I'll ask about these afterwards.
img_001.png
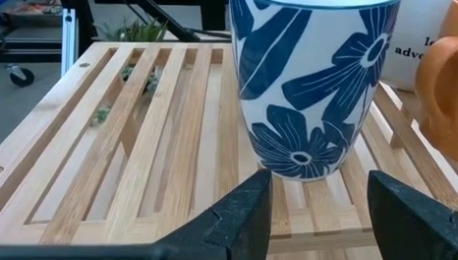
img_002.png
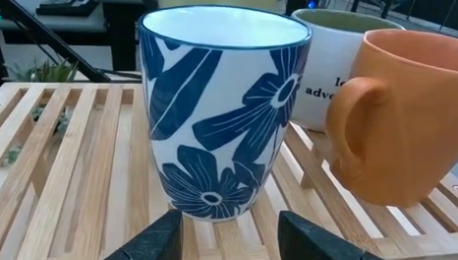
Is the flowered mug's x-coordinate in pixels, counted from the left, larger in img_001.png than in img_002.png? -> yes
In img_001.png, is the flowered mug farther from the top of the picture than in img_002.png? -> no
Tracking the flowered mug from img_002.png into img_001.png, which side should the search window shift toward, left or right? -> right
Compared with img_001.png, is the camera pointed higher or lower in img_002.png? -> higher
